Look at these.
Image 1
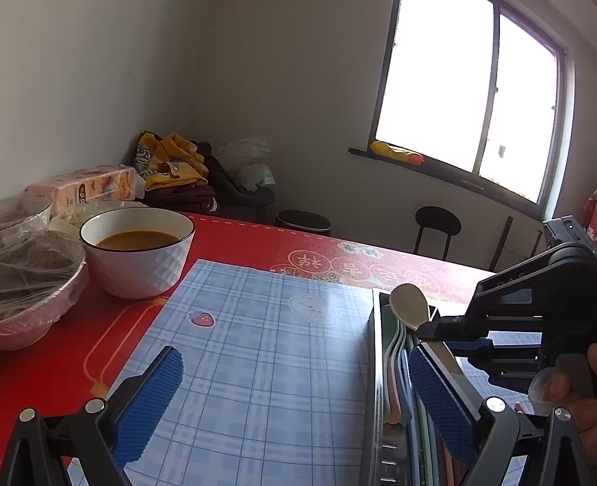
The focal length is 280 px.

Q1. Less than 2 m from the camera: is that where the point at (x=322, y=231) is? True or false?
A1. True

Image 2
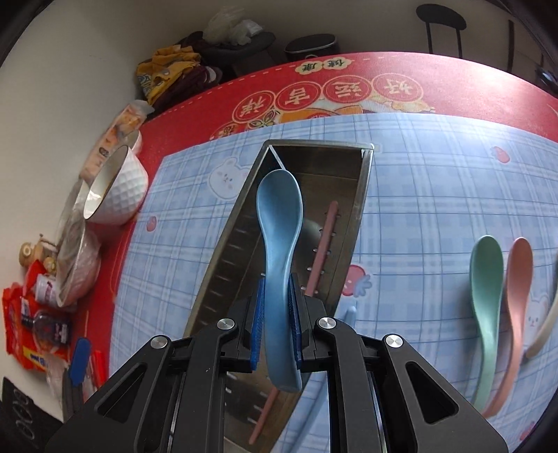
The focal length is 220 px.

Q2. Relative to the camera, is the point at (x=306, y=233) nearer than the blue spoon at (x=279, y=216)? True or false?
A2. False

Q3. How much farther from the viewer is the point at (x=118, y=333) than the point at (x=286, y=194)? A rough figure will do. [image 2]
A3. About 0.08 m

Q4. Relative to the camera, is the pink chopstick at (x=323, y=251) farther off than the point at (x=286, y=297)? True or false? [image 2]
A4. True

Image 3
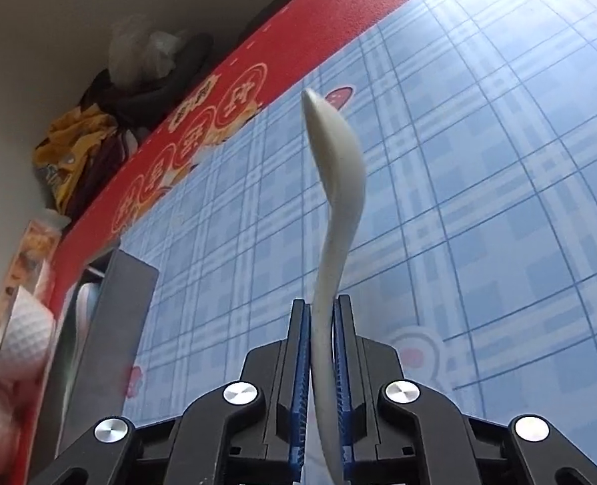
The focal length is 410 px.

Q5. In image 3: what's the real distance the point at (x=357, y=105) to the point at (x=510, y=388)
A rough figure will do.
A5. About 0.16 m

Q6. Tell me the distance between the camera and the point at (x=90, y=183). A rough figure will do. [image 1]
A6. About 0.45 m

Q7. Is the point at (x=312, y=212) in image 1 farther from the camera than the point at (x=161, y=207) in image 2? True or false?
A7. True

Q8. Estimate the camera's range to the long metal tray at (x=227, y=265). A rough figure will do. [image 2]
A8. About 0.16 m

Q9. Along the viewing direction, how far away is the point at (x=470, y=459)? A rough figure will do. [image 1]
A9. About 0.05 m

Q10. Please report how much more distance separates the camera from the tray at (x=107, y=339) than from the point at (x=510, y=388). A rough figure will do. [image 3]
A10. About 0.16 m

